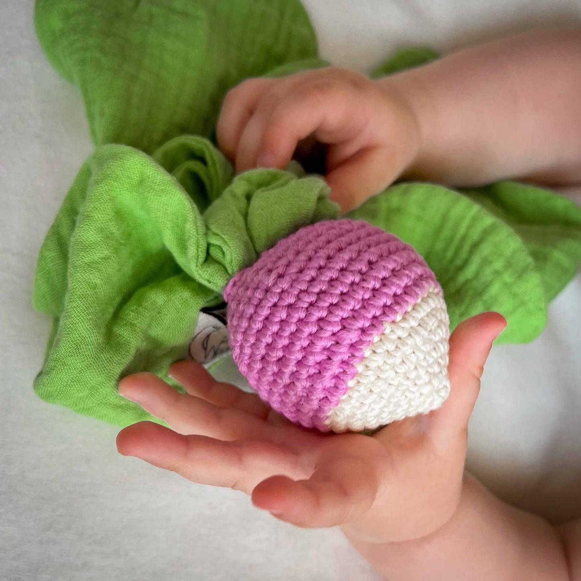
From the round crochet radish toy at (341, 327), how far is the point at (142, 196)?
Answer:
6.8 cm
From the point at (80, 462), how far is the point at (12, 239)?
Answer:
8.0 cm
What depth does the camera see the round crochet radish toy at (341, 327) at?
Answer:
20.2 cm
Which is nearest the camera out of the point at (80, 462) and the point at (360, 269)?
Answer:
the point at (360, 269)
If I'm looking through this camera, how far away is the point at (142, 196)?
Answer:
22.0 cm
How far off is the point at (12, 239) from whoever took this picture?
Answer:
27.0 cm
